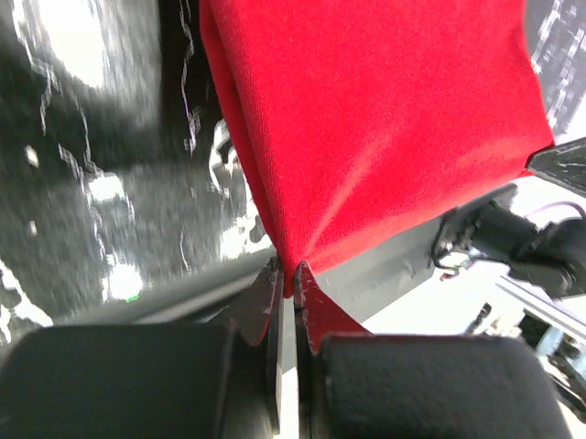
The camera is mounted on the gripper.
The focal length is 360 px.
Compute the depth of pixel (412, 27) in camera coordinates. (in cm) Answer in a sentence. The camera sees pixel (412, 27) at a depth of 18.6 centimetres.
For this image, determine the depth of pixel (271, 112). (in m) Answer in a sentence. Seen from the camera, pixel (271, 112) lies at a depth of 0.132 metres.
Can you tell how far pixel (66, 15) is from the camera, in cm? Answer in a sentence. The depth of pixel (66, 15) is 11.6 centimetres.
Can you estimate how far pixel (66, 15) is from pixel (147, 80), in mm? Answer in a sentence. Taking depth into account, pixel (147, 80) and pixel (66, 15) are 32 millimetres apart.
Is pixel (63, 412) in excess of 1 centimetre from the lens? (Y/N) Y
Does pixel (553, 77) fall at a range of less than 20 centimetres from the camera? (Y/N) N
